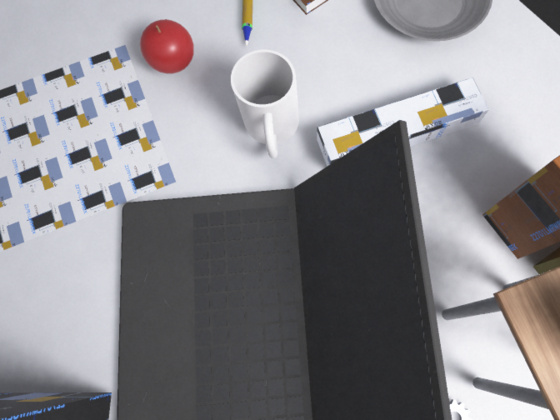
What's the camera's distance to the box at pixel (418, 114)?
The camera's distance to the box at pixel (418, 114) comes out to 0.541 m.
what depth is the mug at pixel (267, 87) at
The camera is separated from the mug at pixel (267, 87) by 0.582 m.
depth check: point (431, 338) beyond point (432, 263)? True or false?
False.
distance from camera to the laptop at pixel (284, 300)?
The laptop at pixel (284, 300) sits 0.521 m from the camera.
For this photo, is point (141, 162) or point (300, 339) closer to the camera?
Of point (300, 339) and point (141, 162), the one nearer the lens is point (300, 339).
